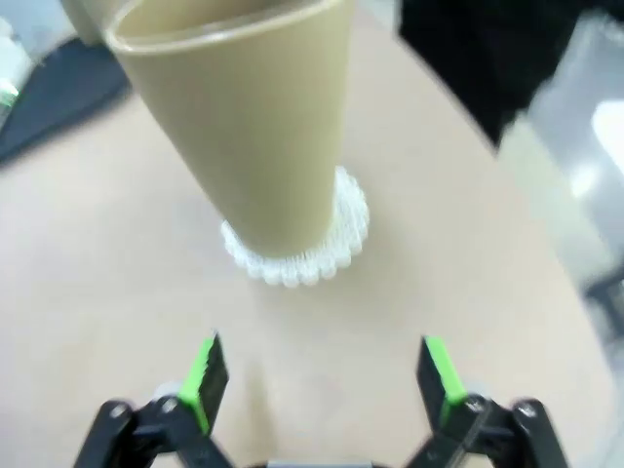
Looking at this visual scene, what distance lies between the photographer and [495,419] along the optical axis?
84 mm

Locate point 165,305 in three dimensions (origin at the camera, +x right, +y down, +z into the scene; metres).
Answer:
(-0.095, 0.039, 0.211)

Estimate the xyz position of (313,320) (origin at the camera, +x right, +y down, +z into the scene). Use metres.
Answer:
(0.000, 0.043, 0.201)

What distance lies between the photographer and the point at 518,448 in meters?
0.07

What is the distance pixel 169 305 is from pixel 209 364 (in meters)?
0.11

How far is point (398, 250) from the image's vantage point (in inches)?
8.56

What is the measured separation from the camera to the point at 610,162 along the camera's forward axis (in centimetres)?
137.4

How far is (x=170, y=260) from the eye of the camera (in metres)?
0.23

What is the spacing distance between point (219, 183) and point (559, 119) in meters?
2.08

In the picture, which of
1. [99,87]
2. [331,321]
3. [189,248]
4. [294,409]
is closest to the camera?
[294,409]

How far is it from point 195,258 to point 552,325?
23.7 cm

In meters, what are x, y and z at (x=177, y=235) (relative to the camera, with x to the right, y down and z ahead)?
(-0.095, -0.007, 0.235)

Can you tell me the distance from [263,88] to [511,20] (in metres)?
0.45

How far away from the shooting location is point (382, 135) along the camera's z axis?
26.6cm

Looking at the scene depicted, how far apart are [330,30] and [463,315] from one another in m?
0.17

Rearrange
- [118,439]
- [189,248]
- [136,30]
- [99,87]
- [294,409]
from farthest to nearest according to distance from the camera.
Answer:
1. [99,87]
2. [189,248]
3. [294,409]
4. [136,30]
5. [118,439]

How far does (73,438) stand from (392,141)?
318 millimetres

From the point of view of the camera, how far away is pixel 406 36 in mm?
526

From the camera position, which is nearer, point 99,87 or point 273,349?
point 273,349

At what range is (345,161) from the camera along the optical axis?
0.26 metres

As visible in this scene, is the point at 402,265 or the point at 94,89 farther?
the point at 94,89

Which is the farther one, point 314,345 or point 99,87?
point 99,87

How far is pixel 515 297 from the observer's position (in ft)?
0.64
